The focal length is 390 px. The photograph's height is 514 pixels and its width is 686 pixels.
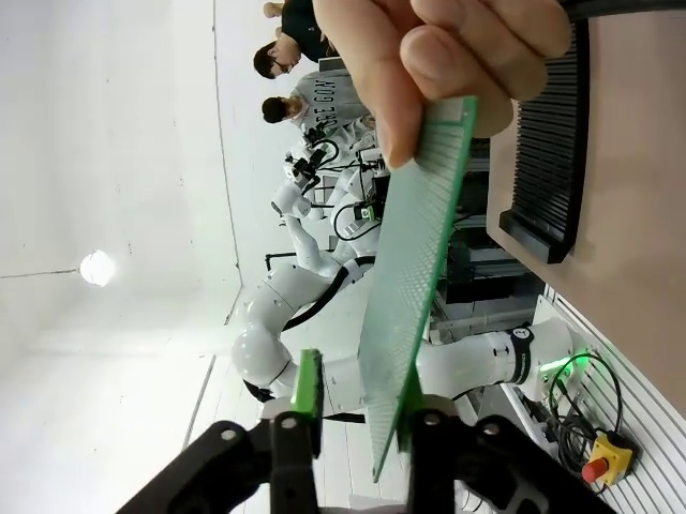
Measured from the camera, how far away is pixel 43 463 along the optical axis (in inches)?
92.26

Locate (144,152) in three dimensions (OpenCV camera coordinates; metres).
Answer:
(-2.606, -1.478, 4.415)

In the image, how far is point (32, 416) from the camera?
2.832 meters

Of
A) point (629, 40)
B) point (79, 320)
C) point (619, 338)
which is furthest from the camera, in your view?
point (79, 320)

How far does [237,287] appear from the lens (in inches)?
217.39

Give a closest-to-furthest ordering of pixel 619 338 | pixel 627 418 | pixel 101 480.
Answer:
pixel 619 338, pixel 627 418, pixel 101 480

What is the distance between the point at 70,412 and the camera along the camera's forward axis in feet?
9.815

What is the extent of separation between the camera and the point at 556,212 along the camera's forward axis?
531mm

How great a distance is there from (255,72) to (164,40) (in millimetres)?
1279

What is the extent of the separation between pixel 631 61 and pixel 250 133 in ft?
15.678

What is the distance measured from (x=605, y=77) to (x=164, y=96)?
4.956 m

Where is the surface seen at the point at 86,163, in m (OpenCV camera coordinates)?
(-3.479, -1.385, 4.257)

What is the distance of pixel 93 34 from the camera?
11.633 feet

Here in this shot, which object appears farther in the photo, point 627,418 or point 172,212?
point 172,212

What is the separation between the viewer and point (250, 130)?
4.589 metres

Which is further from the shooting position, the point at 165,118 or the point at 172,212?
the point at 172,212

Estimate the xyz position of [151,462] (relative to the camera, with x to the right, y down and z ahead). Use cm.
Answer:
(-161.5, 164.9, 266.0)

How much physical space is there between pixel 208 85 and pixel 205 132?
0.612m

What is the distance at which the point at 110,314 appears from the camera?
4.673 m

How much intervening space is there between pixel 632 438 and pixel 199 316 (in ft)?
16.190

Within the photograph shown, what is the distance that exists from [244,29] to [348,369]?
4.666m

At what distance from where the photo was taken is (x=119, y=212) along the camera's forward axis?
15.284ft

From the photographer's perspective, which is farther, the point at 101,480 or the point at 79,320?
the point at 79,320
